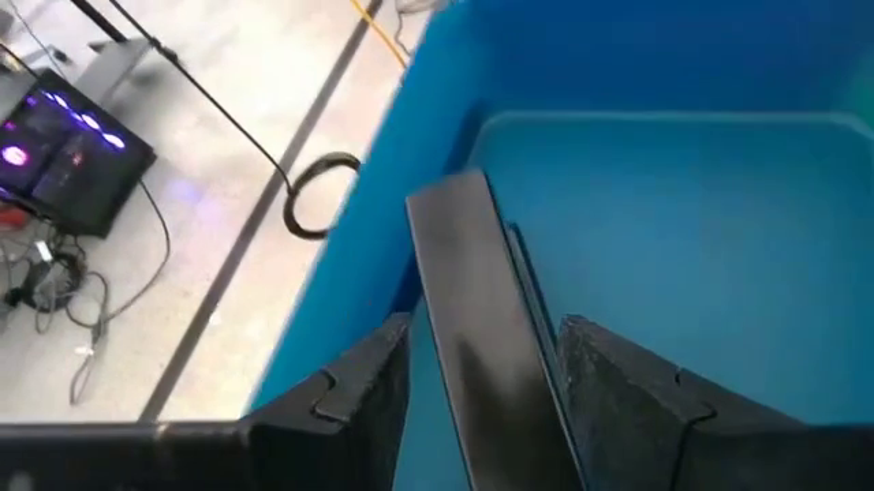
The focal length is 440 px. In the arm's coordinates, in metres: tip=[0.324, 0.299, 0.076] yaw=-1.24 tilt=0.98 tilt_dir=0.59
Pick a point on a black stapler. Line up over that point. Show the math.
Black stapler: at (481, 328)
Where the gripper would land: (497, 349)
Offset right in the image ~ -0.004 m
Offset up in the image ~ 0.007 m
Image right, in the arm's axes = (cos(yaw), sin(yaw)) = (cos(-1.24), sin(-1.24)) = (0.325, -0.946)
Image up, in the arm's axes = (-sin(yaw), cos(yaw)) = (0.946, 0.325)
Move = offset right * image right + offset up * image up = -0.004 * (0.325, -0.946) + 0.007 * (0.946, 0.325) = (0.005, 0.006) m
Target = tip + move = (0.324, 0.299) + (0.005, 0.006) = (0.329, 0.305) m
Length of the move = sqrt(0.005**2 + 0.006**2) = 0.008 m
Lined up before the move (within 0.02 m)? 0.008 < 0.02, so yes
